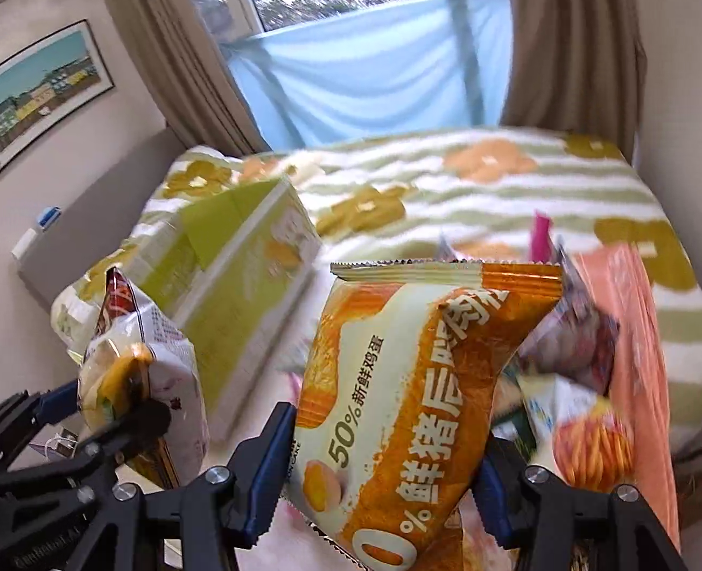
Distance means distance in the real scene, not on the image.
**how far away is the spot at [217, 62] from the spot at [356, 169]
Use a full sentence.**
The Euclidean distance from the spot at [356, 169] to the spot at [217, 62] measures 863 millimeters.

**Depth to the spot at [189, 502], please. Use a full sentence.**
From the look of it, the spot at [189, 502] is 60 millimeters from the camera.

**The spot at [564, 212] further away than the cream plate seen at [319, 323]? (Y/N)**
This photo doesn't show any cream plate.

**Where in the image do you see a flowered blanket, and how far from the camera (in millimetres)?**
[481, 184], 737 millimeters

